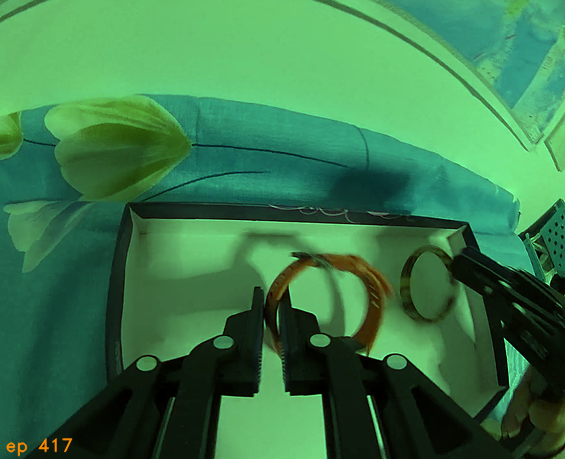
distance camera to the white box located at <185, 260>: 132 mm
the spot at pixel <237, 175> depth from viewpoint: 191 mm
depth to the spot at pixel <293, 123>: 177 mm
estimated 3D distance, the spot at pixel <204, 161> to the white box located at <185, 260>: 83 mm
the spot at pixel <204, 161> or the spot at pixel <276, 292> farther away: the spot at pixel <204, 161>
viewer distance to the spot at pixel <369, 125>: 201 mm
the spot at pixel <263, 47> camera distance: 132 mm
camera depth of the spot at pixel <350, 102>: 179 mm
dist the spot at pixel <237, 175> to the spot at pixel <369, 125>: 125 mm
